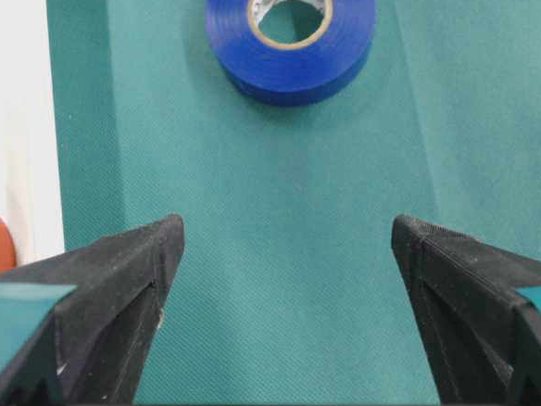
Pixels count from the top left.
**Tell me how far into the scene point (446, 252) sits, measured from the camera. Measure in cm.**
It's roughly 12.1 cm from the lens.

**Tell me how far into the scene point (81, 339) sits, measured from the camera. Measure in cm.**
It's roughly 11.0 cm from the lens.

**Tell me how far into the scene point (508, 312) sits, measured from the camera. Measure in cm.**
It's roughly 9.0 cm from the lens.

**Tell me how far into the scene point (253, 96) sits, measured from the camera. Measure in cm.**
It's roughly 25.9 cm from the lens.

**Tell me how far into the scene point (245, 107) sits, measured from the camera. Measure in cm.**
It's roughly 26.2 cm from the lens.

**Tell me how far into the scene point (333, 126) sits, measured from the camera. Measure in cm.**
It's roughly 25.6 cm from the lens.

